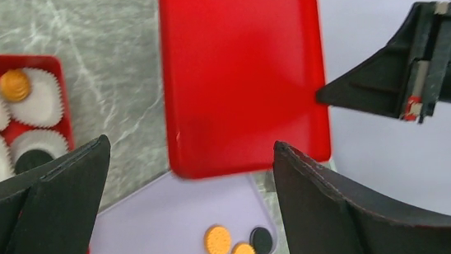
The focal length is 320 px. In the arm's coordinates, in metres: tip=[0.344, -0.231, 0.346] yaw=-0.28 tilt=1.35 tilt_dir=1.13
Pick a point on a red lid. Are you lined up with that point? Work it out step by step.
Red lid: pixel (241, 36)
Spot straight below the gripper: (46, 208)
Offset right in the image ≈ 0.070 m
Offset up in the image ≈ 0.115 m
Image right, in the arm's axes = (cos(yaw), sin(yaw)) = (cos(-0.28), sin(-0.28)) = (0.961, -0.276)
Image up, in the arm's axes = (-sin(yaw), cos(yaw)) = (0.276, 0.961)
Move = offset right * image right + offset up * image up = 0.070 * (0.961, -0.276) + 0.115 * (0.276, 0.961) = (0.099, 0.091) m
Target = tip + move = (0.344, -0.231) + (0.099, 0.091) = (0.443, -0.140) m
Length of the move = sqrt(0.099^2 + 0.091^2) = 0.134 m
Lined up (within 0.02 m)? 0.134 >= 0.02, so no
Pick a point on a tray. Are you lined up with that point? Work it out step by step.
Tray: pixel (146, 238)
Spot straight below the gripper: (46, 208)
Offset right in the image ≈ 0.140 m
Offset up in the image ≈ -0.031 m
Image right, in the arm's axes = (cos(yaw), sin(yaw)) = (cos(-0.28), sin(-0.28)) = (0.961, -0.276)
Image up, in the arm's axes = (-sin(yaw), cos(yaw)) = (0.276, 0.961)
Move = offset right * image right + offset up * image up = 0.140 * (0.961, -0.276) + (-0.031) * (0.276, 0.961) = (0.126, -0.068) m
Target = tip + move = (0.344, -0.231) + (0.126, -0.068) = (0.470, -0.299) m
Length of the move = sqrt(0.126^2 + (-0.068)^2) = 0.143 m
Lined up (within 0.02 m)? 0.143 >= 0.02, so no
